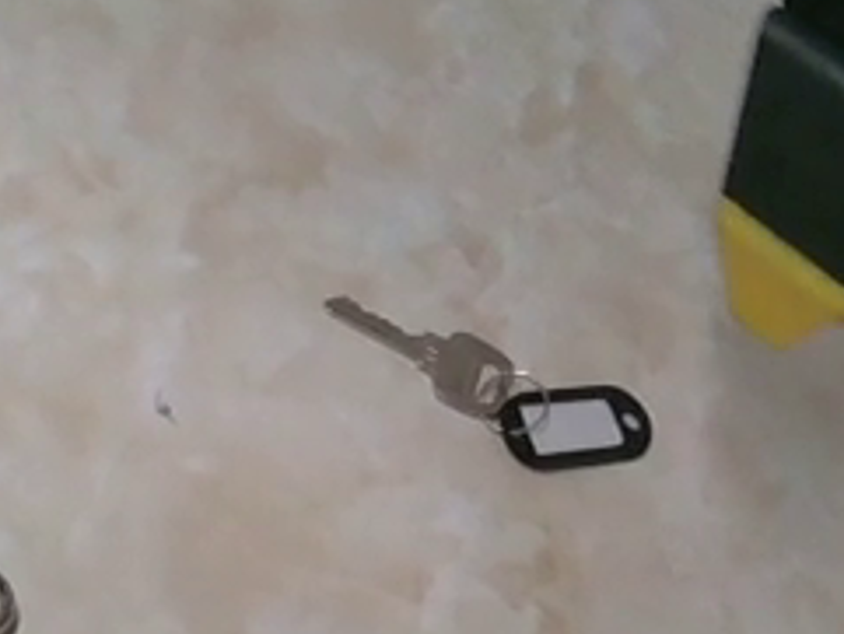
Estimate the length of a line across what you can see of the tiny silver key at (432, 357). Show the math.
Actual span ≈ 5.3 cm
Edge pixels: (326, 304), (508, 395)
Span in pixels = √((508 - 326)² + (395 - 304)²) = 203 px
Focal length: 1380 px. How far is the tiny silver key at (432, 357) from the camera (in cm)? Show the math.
Distance = focal length · actual span / span in pixels = 1380 · 5.3 / 203 = 36.0 cm
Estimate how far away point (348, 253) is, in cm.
36.6
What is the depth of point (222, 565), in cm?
31.0
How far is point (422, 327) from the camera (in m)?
0.363
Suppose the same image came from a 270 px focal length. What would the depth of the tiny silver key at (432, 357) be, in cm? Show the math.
Distance = focal length · actual span / span in pixels = 270 · 5.3 / 203 = 7.0 cm
